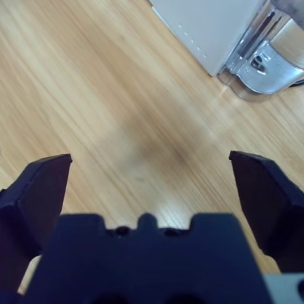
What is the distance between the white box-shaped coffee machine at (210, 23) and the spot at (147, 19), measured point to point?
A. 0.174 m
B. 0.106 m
B. 0.106 m
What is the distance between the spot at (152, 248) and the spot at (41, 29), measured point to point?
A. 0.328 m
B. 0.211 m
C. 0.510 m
A. 0.328 m
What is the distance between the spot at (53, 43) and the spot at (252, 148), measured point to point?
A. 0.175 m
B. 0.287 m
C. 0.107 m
B. 0.287 m
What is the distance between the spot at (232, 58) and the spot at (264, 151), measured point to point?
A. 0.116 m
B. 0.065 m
A. 0.116 m
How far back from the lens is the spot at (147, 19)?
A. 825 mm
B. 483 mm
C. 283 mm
C. 283 mm
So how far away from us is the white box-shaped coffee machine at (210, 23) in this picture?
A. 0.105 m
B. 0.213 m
B. 0.213 m
